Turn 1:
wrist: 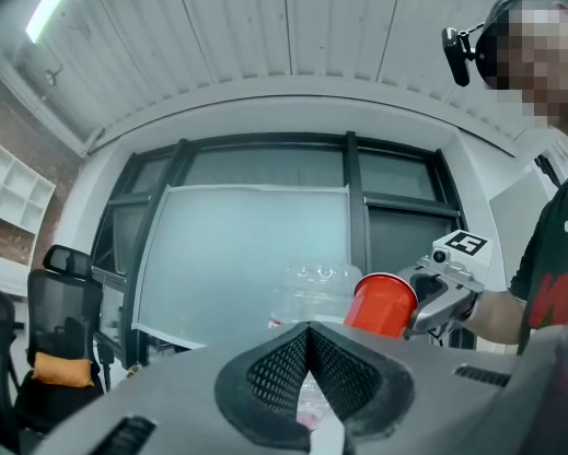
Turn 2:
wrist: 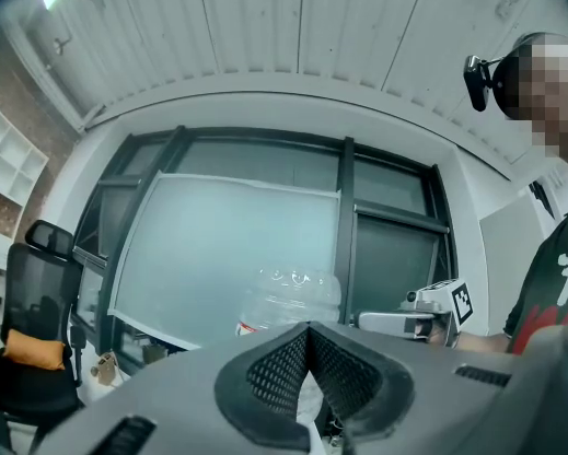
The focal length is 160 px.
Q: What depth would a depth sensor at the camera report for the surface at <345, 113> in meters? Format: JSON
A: {"value_m": 1.166}
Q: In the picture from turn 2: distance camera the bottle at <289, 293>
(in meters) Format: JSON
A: {"value_m": 0.334}
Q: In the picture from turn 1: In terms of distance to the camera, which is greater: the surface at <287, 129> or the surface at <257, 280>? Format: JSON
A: {"value": "surface at <287, 129>"}
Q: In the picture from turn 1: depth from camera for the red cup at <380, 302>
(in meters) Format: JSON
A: {"value_m": 0.130}
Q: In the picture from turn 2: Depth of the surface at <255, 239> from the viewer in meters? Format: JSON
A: {"value_m": 1.087}
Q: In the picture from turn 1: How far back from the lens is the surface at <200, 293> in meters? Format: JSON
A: {"value_m": 1.039}
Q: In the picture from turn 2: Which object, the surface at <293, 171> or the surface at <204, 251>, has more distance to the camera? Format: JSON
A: {"value": "surface at <293, 171>"}
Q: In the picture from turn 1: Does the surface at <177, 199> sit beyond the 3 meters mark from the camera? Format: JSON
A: {"value": false}
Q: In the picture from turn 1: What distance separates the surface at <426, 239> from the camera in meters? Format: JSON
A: {"value_m": 0.998}
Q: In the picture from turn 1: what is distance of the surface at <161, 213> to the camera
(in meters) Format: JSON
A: {"value_m": 1.346}
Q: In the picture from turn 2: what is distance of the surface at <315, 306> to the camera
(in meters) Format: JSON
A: {"value_m": 0.327}
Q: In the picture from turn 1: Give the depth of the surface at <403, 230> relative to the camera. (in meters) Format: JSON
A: {"value_m": 1.052}
